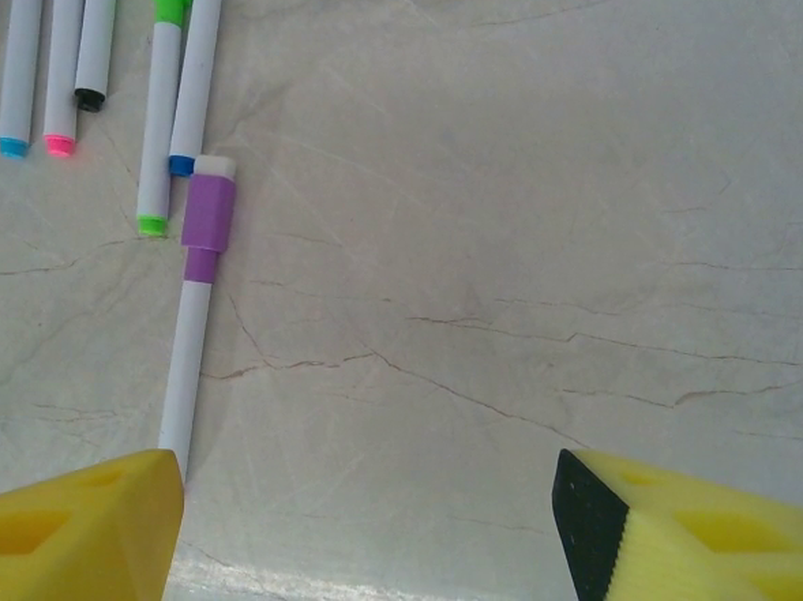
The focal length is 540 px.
Would you say the green pen at pixel x=162, y=106 is left or right of the gripper? Tell me briefly.
Hmm, left.
Sideways and up-down adjustment to point the claw at the blue pen at pixel x=186, y=145? Answer in a sentence.
I'd say 60 mm left and 33 mm up.
After a 200 mm push forward along its pointing axis, is the end effector still shy of the blue pen at pixel x=186, y=145? Yes or no?
no
How far do you have to raise or lower the gripper, in its own frame, to point straight at the green pen at pixel x=162, y=106? Answer in a sentence.
Move 44 mm up.
After a 60 mm push forward along its pointing axis, is the end effector still shy of the green pen at pixel x=162, y=106? Yes or no?
yes
